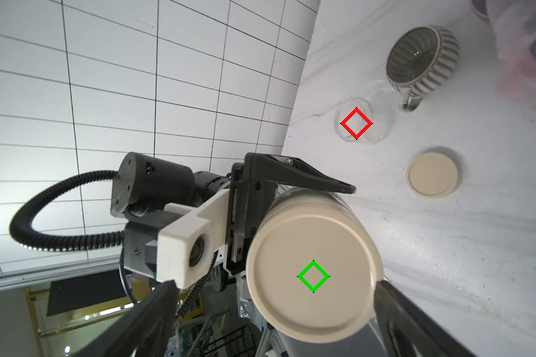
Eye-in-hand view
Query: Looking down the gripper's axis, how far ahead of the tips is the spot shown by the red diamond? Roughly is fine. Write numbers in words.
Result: three hundred fifty-three millimetres
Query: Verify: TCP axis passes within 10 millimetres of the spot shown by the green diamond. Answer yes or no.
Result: no
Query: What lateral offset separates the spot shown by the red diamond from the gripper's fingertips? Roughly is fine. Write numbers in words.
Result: right one hundred sixty-five millimetres
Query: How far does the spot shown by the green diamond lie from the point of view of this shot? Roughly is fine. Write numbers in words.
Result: one hundred seventeen millimetres
